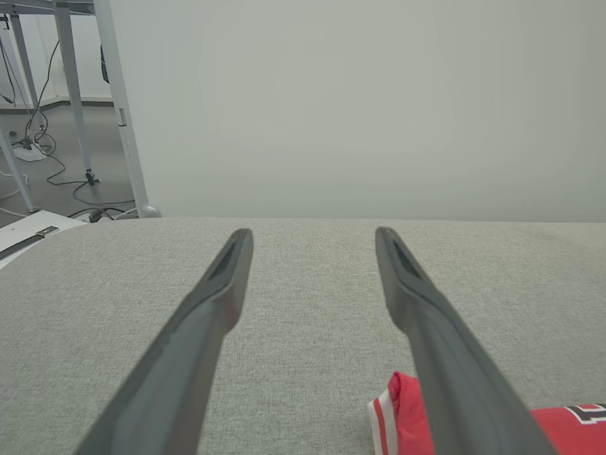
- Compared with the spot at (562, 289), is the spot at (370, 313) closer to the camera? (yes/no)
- yes
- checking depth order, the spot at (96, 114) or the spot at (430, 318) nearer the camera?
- the spot at (430, 318)
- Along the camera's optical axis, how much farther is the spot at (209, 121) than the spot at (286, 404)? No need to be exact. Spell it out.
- three hundred forty-six millimetres
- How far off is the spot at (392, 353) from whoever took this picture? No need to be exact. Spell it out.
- two hundred thirty-six millimetres
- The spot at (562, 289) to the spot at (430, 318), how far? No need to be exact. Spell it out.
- three hundred thirty-six millimetres
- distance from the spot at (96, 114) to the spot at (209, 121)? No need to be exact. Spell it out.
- two thousand one hundred twenty millimetres
